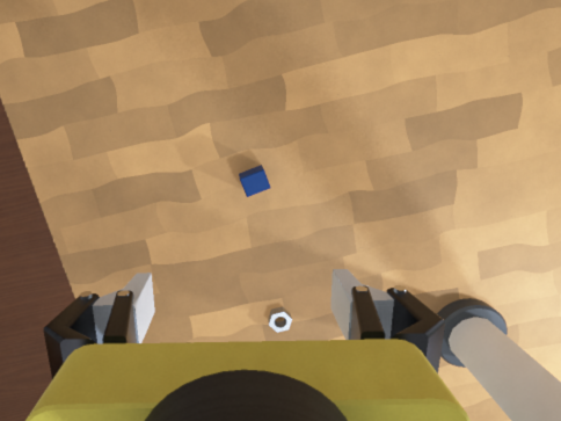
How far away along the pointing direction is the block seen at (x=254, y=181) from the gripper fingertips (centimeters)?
23.8 centimeters.
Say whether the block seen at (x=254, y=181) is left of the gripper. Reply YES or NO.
NO.
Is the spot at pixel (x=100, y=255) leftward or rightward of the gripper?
Left.
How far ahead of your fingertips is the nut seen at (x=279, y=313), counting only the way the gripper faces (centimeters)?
25.7 centimeters.
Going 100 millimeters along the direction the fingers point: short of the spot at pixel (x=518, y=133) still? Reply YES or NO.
YES.
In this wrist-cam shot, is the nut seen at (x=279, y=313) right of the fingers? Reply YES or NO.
YES.
